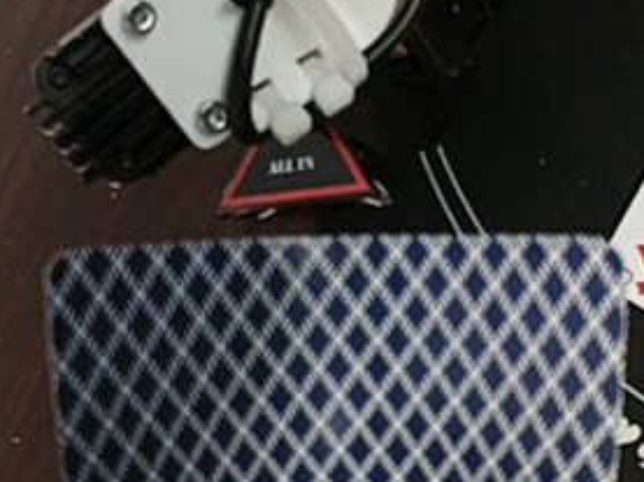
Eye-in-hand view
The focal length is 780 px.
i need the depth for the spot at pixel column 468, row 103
Maybe 0.27 metres.
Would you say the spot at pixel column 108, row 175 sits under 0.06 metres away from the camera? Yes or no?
No
